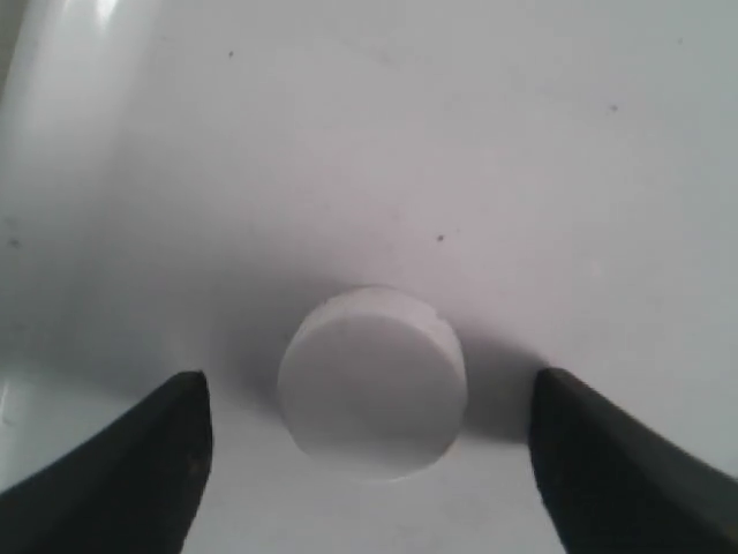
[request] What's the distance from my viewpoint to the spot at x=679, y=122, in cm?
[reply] approximately 10.6 centimetres
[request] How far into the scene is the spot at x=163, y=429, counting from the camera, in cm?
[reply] approximately 9.5 centimetres
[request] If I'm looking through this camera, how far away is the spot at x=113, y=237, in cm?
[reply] approximately 12.5 centimetres
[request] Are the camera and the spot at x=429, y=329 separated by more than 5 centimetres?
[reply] yes
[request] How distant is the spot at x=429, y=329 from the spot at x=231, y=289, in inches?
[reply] approximately 1.8 inches
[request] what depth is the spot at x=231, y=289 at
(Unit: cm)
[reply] approximately 12.5 centimetres
